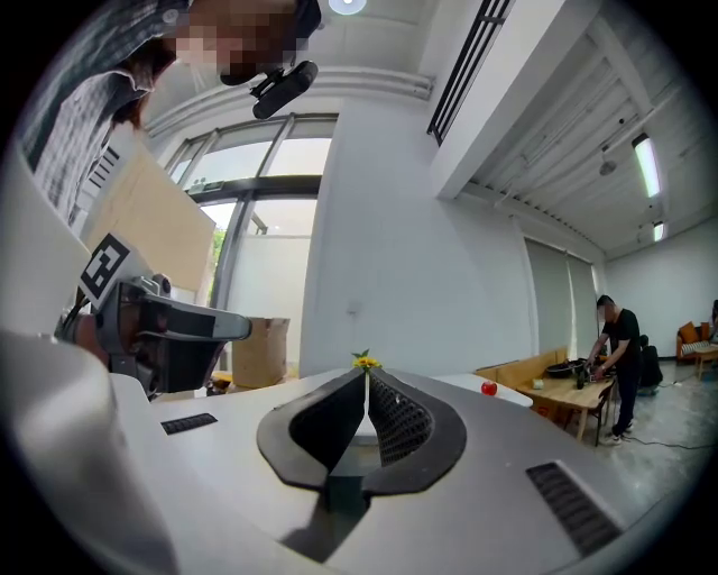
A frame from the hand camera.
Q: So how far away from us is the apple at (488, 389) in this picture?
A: 25.1in, roughly.
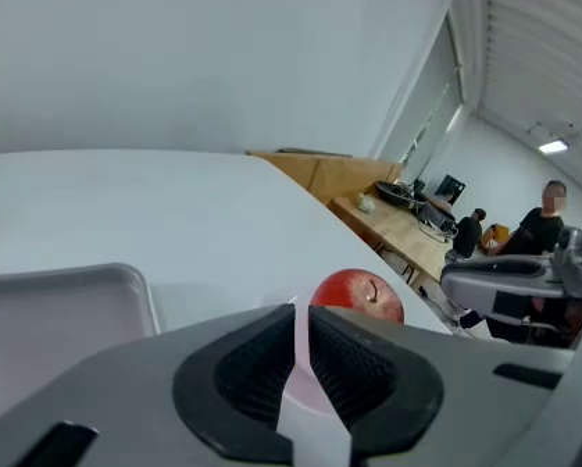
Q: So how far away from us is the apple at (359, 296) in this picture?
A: 6.0in, roughly.
